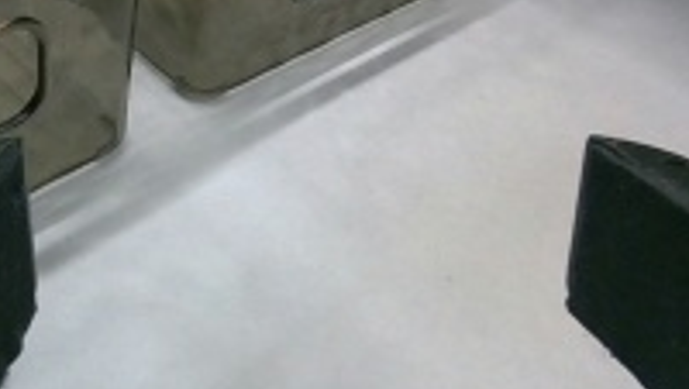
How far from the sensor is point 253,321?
0.640 ft

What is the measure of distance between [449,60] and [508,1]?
0.214ft

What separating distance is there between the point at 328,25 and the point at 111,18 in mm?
111

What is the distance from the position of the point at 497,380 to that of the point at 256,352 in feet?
0.206

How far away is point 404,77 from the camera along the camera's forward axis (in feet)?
0.940

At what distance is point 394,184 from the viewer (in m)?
0.244

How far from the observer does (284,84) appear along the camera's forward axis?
0.867ft

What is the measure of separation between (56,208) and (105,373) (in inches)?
2.07

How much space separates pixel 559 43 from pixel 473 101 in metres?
0.070

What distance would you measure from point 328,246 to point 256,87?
0.231 feet

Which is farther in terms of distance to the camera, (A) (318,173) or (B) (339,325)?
(A) (318,173)

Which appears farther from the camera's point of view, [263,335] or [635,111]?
[635,111]

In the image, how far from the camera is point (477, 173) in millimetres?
258

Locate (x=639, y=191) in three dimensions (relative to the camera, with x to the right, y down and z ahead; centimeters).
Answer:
(3.3, -0.1, 9.1)

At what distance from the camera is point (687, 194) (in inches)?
3.40

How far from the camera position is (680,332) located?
0.088m

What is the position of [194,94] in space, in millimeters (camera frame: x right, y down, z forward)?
(-51, -34, 248)

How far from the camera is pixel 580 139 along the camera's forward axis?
286 millimetres

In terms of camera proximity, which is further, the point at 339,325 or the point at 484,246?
the point at 484,246

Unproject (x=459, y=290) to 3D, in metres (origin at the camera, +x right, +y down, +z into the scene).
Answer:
(0.032, 0.027, 0.221)

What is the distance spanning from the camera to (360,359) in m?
0.196

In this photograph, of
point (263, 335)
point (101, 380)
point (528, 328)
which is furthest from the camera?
point (528, 328)

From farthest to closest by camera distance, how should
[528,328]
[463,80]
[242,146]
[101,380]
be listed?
[463,80]
[242,146]
[528,328]
[101,380]
